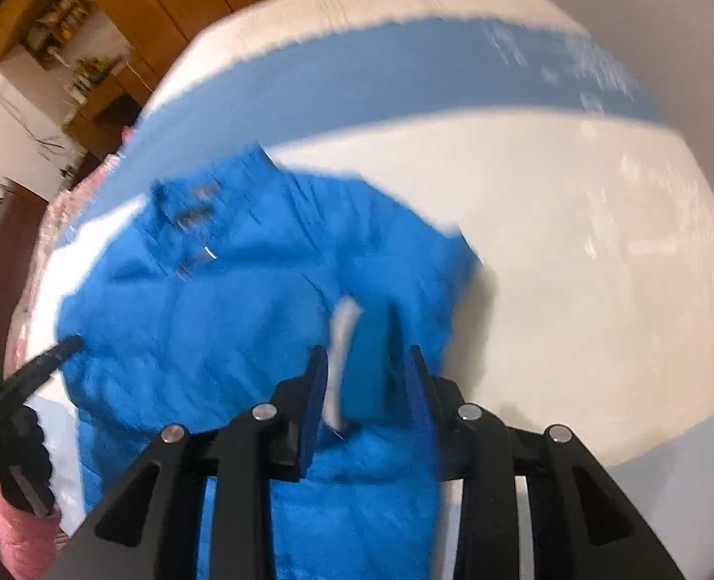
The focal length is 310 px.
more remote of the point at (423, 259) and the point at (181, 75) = point at (181, 75)
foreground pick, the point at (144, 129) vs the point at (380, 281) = point at (380, 281)
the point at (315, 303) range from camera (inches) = 9.2
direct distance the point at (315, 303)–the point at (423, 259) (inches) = 3.5
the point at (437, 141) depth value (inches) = 10.5
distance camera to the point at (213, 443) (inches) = 2.7
